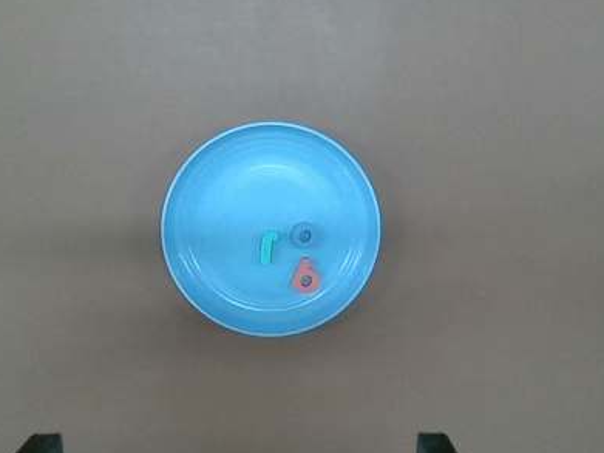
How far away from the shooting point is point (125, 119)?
536mm

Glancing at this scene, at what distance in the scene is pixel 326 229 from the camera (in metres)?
0.562

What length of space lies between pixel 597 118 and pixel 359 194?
0.779ft

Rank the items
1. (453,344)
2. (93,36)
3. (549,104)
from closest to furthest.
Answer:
(93,36)
(549,104)
(453,344)

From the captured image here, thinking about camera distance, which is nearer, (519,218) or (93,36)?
(93,36)

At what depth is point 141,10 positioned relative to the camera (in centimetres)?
52.0

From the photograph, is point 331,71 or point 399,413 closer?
point 331,71

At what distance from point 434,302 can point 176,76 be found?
324 millimetres

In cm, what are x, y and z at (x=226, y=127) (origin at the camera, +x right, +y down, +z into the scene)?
(-7.0, -9.0, 54.4)

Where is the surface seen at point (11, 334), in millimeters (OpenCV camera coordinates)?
(-280, 104, 565)

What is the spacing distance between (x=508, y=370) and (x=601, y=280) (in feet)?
0.416

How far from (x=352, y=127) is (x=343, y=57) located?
63 mm

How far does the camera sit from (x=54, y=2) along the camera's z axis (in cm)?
51.3

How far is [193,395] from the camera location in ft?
1.933

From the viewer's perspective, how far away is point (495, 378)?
610mm

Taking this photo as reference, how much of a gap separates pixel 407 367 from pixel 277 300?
0.487ft

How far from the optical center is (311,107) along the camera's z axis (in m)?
0.547

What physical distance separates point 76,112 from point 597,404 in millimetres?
588

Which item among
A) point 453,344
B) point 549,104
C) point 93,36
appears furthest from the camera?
point 453,344

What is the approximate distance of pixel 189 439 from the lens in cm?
59.8

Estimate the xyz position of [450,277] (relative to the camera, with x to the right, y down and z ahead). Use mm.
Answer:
(143, 49, 587)

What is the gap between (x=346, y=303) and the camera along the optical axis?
55.7cm
